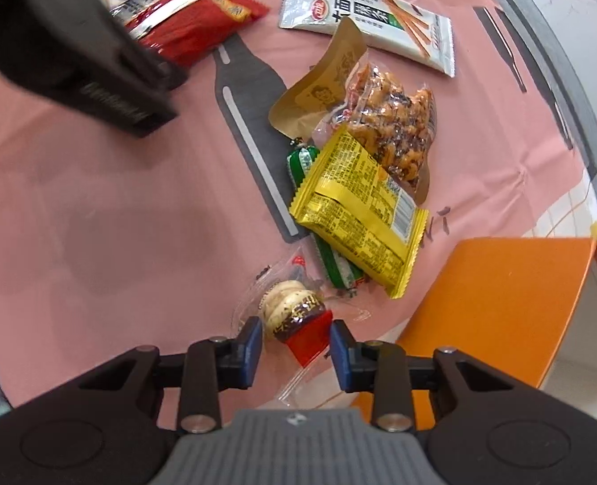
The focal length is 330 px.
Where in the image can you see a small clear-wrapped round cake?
(291,311)

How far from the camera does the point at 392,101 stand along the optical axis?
189 millimetres

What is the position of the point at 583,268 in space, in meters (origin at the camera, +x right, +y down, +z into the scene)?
(0.134, 0.011, 0.114)

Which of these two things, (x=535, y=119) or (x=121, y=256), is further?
(x=535, y=119)

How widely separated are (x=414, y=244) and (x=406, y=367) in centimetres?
13.1

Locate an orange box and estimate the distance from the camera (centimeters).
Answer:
(512,304), 14.5 centimeters

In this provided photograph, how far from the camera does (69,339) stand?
0.162 meters

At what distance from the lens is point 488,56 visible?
0.237 meters

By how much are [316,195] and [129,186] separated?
4.18 inches

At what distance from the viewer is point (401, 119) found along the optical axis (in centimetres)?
18.9

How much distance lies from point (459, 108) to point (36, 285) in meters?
0.322

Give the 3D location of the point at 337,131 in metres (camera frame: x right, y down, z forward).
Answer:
(0.021, -0.061, 0.176)

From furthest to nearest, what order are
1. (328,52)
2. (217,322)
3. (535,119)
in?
1. (535,119)
2. (217,322)
3. (328,52)

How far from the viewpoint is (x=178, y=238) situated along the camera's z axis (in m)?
0.180

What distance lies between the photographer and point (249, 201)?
18.9cm

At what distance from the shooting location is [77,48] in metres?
0.069

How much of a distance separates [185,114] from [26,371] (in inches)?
7.77

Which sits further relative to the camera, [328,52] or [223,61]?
[223,61]

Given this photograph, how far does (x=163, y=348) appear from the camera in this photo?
0.177 metres
